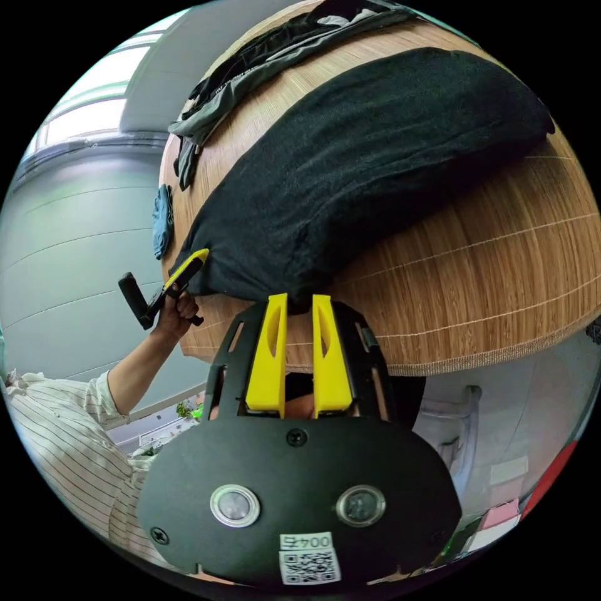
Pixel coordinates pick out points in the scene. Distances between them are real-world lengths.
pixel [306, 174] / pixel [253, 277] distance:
167 mm
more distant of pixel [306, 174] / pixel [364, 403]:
pixel [306, 174]
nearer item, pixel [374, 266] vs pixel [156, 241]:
pixel [374, 266]
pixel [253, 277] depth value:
267 mm
